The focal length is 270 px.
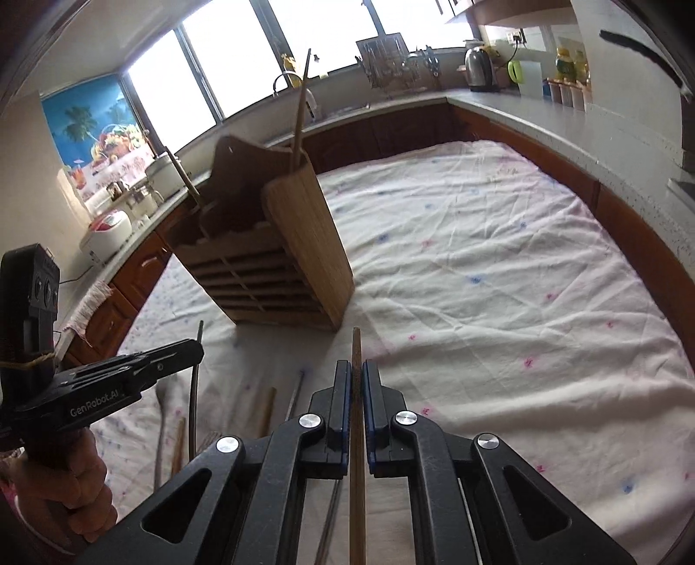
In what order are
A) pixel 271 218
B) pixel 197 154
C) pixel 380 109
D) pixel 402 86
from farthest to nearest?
pixel 197 154, pixel 402 86, pixel 380 109, pixel 271 218

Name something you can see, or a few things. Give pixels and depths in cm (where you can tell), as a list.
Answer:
- wooden chopstick [357, 348]
- white dotted tablecloth [478, 270]: 22.0 cm
- counter [521, 100]
- rice cooker [107, 230]

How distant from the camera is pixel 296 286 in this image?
0.20 meters

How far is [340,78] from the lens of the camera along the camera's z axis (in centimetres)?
136.9

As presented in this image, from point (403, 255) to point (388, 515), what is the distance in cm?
22.7

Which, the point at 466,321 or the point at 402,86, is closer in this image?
the point at 466,321

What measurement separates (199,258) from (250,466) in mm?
196

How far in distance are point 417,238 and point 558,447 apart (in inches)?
9.31

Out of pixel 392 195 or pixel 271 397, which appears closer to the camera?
pixel 271 397

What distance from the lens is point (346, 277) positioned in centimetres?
24.5

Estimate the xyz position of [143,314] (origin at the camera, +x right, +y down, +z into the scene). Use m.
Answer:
(-0.411, 0.034, 0.403)

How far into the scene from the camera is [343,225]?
13.57 inches

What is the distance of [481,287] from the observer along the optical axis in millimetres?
206

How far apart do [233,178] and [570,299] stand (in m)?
0.30

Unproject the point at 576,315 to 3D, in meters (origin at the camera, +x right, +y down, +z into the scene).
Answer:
(0.172, 0.014, 0.153)

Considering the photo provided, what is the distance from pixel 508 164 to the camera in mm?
332

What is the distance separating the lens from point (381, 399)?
0.09 m

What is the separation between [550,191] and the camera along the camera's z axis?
260 mm
